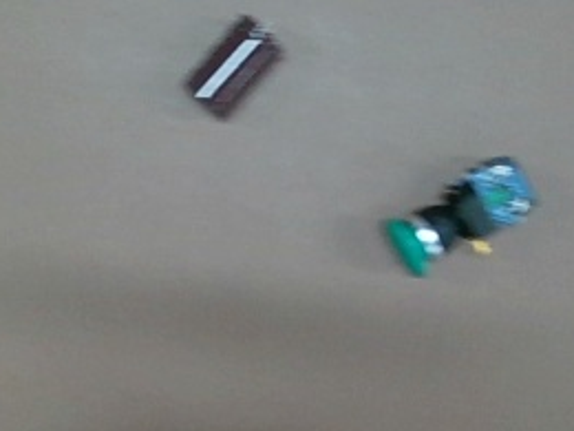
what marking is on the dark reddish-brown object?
it has a white stripe running along its length.

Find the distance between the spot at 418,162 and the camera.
50.8 centimeters

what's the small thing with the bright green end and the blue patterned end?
looks like a small toy figure

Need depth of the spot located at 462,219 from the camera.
48.5 centimeters

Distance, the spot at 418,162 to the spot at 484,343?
11.6 centimeters

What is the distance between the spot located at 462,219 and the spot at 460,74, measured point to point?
8.5 centimeters

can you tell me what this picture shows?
a blurry view of a plain grayish-brown surface with a dark reddish-brown block-like object and a small green, black and blue item that looks like a toy figure.

